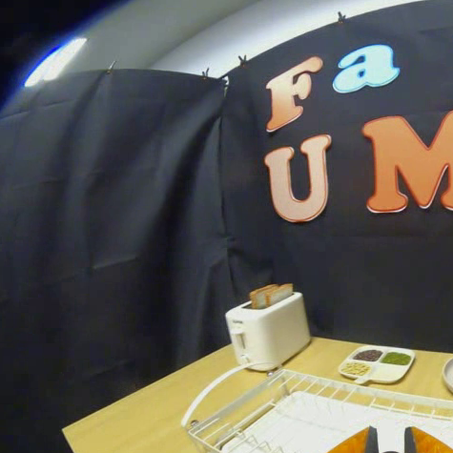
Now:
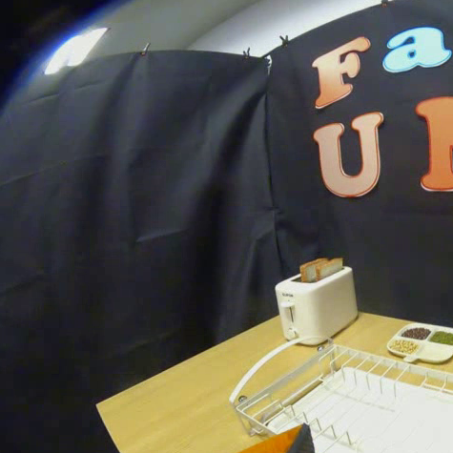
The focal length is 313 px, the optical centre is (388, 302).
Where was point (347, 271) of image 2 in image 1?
[297, 296]
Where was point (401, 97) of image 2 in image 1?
[349, 118]
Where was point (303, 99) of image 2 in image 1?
[256, 122]
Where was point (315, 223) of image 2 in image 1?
[267, 249]
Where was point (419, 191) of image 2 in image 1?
[365, 213]
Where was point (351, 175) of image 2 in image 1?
[300, 199]
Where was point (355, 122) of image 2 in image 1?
[304, 145]
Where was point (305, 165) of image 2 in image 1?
[257, 190]
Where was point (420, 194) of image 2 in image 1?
[366, 216]
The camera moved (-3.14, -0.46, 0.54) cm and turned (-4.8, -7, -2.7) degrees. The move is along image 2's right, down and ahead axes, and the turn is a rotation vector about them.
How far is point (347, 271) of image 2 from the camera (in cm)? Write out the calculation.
Match in image 1: (297, 296)
Lens distortion: too large to triangulate
Depth ≈ 76.7 cm
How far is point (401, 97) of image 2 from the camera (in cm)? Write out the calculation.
Match in image 1: (349, 118)
Lens distortion: too large to triangulate
Depth ≈ 67.9 cm
